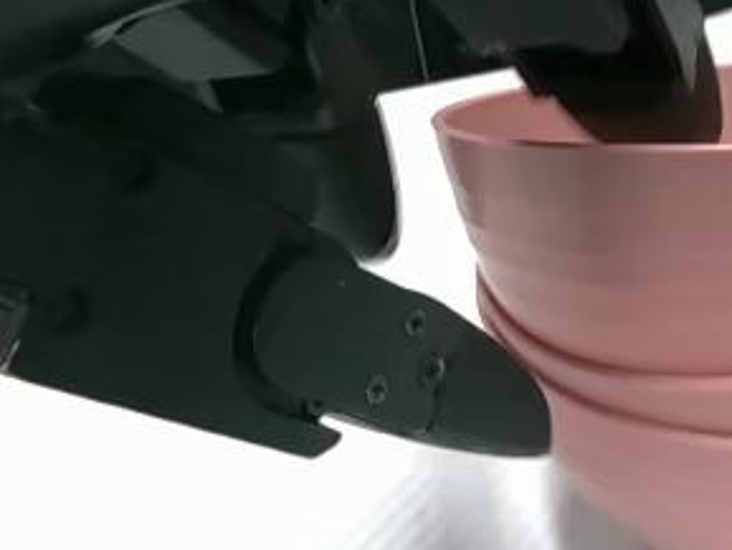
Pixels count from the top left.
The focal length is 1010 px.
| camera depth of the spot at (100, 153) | 0.094 m |
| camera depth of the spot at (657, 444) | 0.152 m |
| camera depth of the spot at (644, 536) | 0.175 m |
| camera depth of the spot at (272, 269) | 0.107 m |
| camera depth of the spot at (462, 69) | 0.760 m |
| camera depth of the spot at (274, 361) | 0.107 m |
